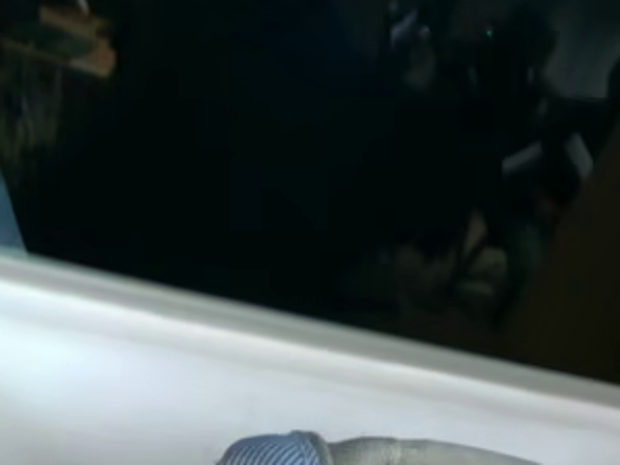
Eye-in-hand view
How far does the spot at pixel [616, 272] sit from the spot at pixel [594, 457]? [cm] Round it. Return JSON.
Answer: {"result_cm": 20}
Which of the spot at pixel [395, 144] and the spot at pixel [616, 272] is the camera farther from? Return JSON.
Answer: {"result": "spot at pixel [616, 272]"}
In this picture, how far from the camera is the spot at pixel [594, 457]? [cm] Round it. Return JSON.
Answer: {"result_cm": 69}
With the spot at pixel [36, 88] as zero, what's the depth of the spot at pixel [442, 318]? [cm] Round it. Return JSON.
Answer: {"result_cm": 16}
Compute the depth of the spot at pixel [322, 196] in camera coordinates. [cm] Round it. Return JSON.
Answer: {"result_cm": 65}
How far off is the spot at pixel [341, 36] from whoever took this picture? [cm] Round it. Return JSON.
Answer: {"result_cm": 59}
